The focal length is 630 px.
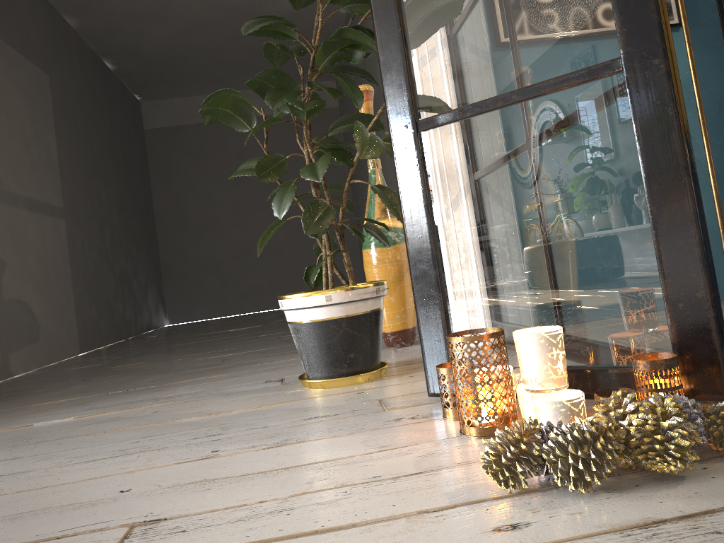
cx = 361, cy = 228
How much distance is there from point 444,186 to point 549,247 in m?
0.29

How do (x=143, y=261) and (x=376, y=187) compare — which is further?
(x=143, y=261)

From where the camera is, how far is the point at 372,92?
2.68 meters

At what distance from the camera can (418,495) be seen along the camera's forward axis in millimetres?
909

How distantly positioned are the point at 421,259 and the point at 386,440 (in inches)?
17.8

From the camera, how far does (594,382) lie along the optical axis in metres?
1.26

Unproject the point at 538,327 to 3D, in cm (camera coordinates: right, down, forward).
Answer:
(30, 17, 107)

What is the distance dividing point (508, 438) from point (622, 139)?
0.65 m

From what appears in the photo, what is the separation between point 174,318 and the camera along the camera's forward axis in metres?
8.20

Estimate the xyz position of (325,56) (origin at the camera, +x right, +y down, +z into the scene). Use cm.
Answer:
(-12, -55, 200)

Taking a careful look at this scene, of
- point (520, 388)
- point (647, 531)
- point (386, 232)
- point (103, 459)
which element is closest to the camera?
point (647, 531)

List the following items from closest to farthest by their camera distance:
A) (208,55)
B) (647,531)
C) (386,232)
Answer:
1. (647,531)
2. (386,232)
3. (208,55)

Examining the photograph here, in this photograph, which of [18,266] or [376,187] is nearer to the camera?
[376,187]

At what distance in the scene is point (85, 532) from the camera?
954mm

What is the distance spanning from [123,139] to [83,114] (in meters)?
1.36

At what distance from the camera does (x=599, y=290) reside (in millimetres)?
1257

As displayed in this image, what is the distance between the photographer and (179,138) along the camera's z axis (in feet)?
27.5

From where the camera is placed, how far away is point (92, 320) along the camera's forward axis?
5349 mm

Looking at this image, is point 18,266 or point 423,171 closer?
point 423,171

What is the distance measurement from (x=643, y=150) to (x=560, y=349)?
17.5 inches

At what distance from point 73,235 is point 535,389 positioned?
16.2ft

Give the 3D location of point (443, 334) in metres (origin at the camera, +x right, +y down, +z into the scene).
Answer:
(0.19, 0.25, 1.47)

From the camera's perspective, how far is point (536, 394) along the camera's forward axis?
1.01 m
